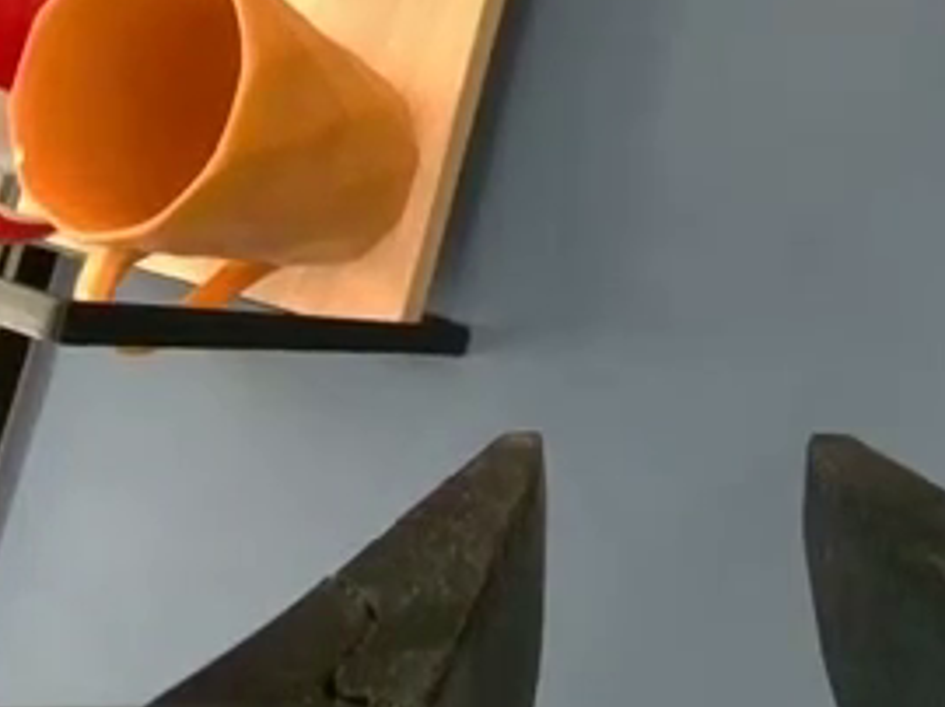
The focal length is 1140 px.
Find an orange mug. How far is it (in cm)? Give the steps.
Location: (162, 57)
Edge pixels: (22, 176), (356, 59)
Apparent size = √((356 − 22)² + (176 − 59)²) = 354 px
True size ≈ 10.2 cm
Distance from the camera = focal length × true size / apparent size = 1140 × 10.2 / 354 = 32.8 cm
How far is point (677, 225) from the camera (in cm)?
37.8
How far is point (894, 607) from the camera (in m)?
0.083
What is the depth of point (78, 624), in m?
0.465
